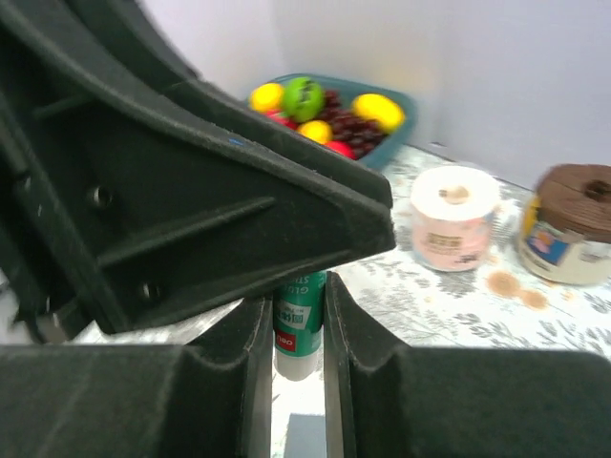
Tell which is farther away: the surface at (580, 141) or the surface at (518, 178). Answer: It's the surface at (518, 178).
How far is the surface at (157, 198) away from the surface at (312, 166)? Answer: Looks like 44 mm.
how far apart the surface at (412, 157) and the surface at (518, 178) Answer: I get 184 mm.
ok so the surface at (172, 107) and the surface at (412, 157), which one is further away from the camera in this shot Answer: It's the surface at (412, 157).
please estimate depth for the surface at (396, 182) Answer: Around 669 mm.
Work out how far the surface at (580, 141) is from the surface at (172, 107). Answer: They're about 608 mm apart.
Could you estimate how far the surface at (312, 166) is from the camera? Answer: 106 mm, roughly.
